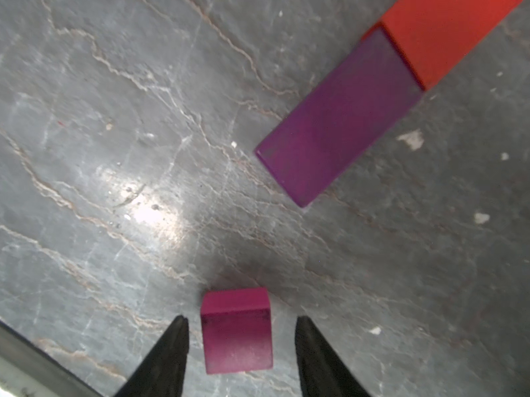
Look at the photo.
Q: Report fingertip-to-magenta block at <237, 329> range. Report lengths in cm. Just the number.
A: 0.5
Q: Please report the up or down distance, in the wrist camera image, between the gripper's pointing line and the purple block at <334, 116>. Report lengths in cm. Just the number. Positive means up.
A: 7.7
Q: Side of the purple block at <334, 116> with respect to the end effector: left or right?
A: right
Q: how much further does the gripper need to advance to be level with the purple block at <334, 116>
Report lengths in cm. Just the number.
A: 2.3
